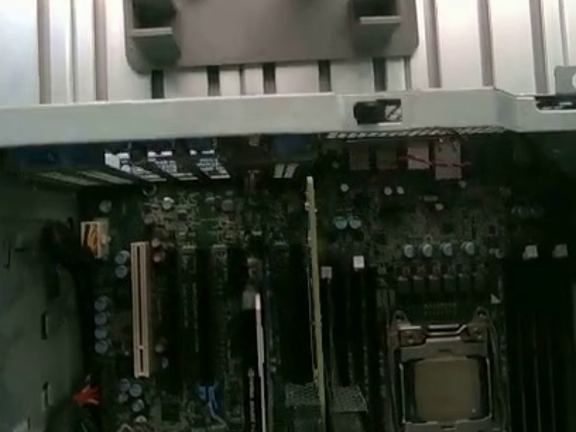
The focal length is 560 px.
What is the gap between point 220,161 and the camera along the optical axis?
11.08 inches

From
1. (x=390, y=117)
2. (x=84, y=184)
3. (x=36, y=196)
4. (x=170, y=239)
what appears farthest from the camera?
(x=170, y=239)

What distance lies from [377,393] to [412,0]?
0.904ft

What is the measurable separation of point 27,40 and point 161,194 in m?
0.15

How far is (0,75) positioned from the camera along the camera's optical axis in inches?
15.30

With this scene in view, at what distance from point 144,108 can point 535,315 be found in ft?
0.97

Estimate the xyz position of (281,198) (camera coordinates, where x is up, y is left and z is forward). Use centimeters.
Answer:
(1.2, 0.4, 37.7)

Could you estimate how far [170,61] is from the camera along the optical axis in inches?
15.26

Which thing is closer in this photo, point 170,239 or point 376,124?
point 376,124

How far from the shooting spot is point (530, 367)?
1.242ft

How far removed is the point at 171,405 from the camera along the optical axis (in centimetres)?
37.1

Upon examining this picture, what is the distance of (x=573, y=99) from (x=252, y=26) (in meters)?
0.23

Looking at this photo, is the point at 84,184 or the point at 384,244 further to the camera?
the point at 384,244

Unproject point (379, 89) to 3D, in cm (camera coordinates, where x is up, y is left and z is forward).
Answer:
(9.1, -6.6, 40.0)

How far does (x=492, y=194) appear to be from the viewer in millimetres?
382

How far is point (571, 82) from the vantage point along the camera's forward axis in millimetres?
248

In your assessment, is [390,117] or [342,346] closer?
[390,117]

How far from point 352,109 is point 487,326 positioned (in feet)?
0.71

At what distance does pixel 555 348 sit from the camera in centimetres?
38.0

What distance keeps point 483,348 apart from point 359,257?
0.10 m

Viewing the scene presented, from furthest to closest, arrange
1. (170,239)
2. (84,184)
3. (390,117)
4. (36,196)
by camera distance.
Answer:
(170,239), (84,184), (36,196), (390,117)

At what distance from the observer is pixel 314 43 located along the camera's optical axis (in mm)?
395

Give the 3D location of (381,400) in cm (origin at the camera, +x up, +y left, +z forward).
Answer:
(-12.2, -6.2, 37.5)
